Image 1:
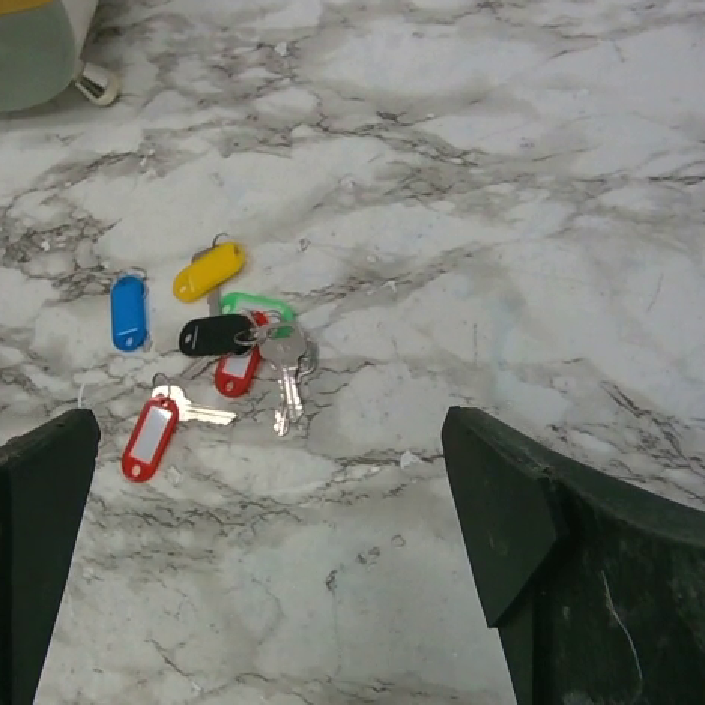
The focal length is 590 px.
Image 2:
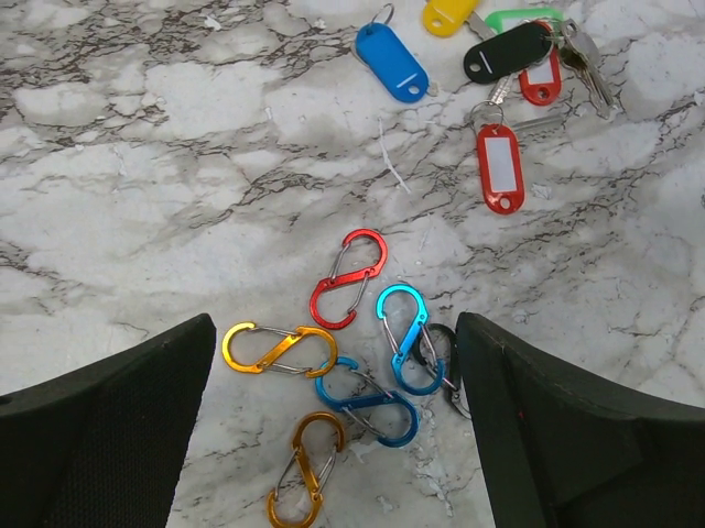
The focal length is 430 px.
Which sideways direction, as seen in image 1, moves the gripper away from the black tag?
Right

